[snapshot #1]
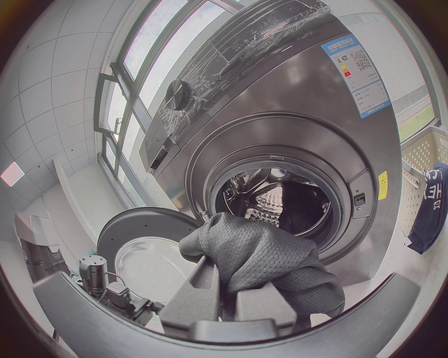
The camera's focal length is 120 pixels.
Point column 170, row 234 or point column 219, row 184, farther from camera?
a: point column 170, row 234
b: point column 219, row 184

a

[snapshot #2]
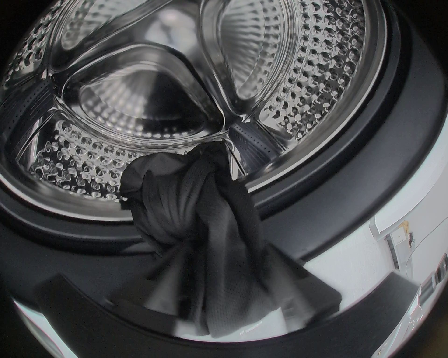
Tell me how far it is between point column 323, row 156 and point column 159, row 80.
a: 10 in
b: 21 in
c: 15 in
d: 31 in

a

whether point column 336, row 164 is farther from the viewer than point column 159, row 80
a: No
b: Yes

a

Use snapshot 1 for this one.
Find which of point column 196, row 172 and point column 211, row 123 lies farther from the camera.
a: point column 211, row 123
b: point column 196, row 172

b

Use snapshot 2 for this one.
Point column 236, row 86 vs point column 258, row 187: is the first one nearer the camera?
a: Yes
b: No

b

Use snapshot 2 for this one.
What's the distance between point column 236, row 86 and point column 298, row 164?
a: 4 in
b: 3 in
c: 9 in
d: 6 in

c

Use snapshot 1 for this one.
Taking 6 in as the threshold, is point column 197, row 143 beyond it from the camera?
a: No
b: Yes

b

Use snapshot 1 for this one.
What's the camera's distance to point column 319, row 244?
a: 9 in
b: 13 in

a

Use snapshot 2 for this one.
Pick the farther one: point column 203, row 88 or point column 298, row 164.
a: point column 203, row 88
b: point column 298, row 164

a

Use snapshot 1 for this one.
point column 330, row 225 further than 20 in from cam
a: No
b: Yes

a

